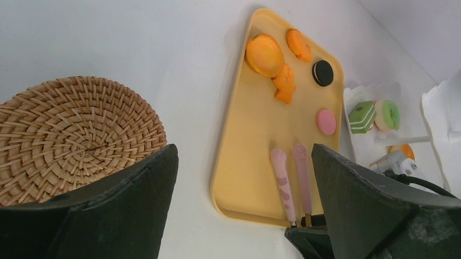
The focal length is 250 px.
If the left half of the photo were blacked out, could you still see the part of the woven coaster @ x=64, y=131?
Answer:
No.
Hooking the woven coaster @ x=64, y=131 and towing it leftward across the picture would take it which way, away from the centre or toward the centre?
Answer:
Away from the centre.
